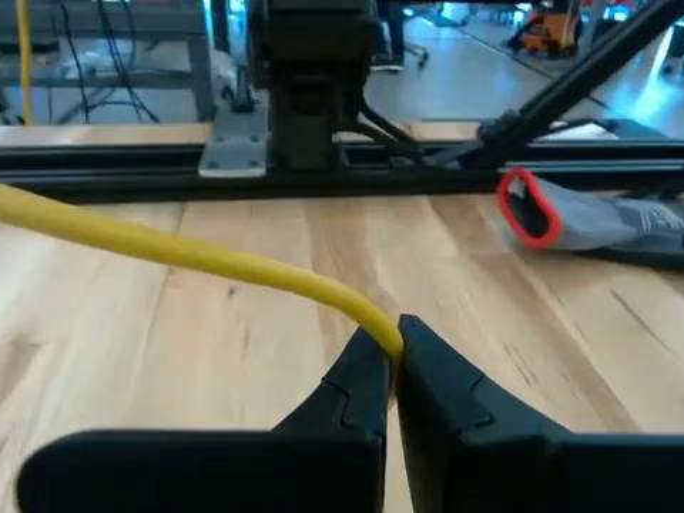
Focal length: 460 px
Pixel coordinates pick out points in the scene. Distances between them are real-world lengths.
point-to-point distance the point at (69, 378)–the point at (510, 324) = 8.8 inches
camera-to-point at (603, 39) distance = 13.6 inches
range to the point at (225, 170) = 13.8 inches
